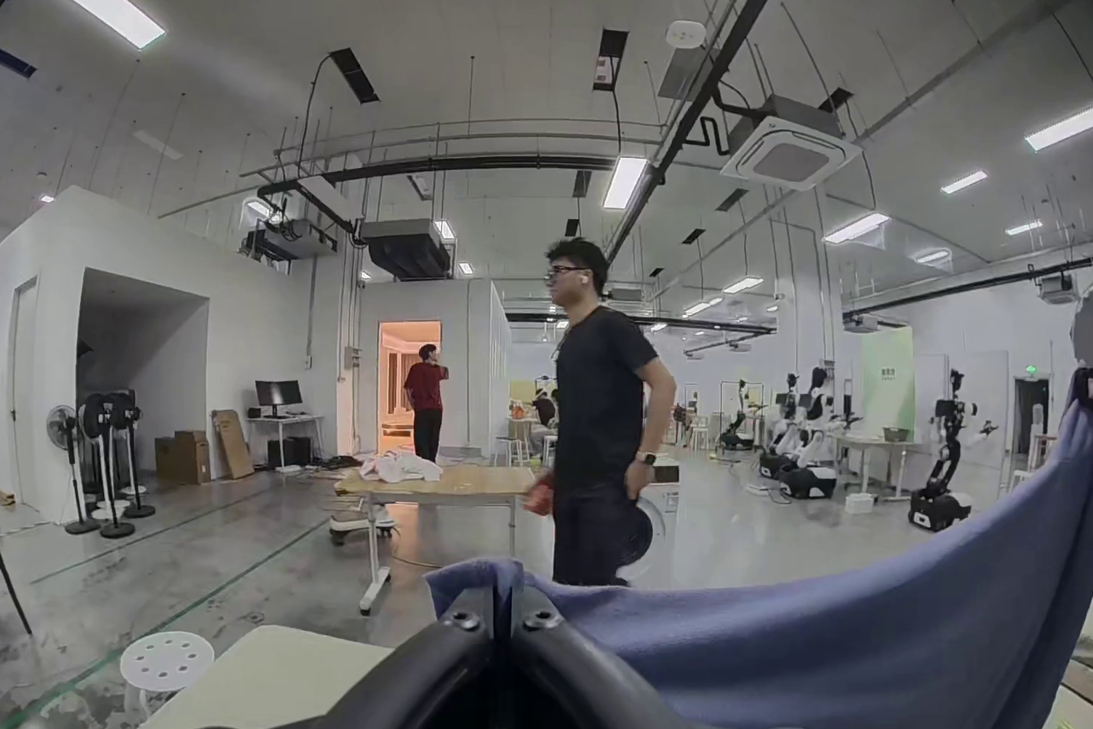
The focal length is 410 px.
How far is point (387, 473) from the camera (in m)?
2.03
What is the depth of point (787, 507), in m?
3.83
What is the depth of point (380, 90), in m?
4.46
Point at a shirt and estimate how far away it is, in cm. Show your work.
Position in the image: (603, 351)
Edges: (581, 489), (616, 311)
Size in pixels = √((616 − 581)² + (489 − 311)²) = 181 px
Physical size ≈ 63.9 cm
Depth = focal length × physical size / size in pixels = 410 × 63.9 / 181 = 144.7 cm
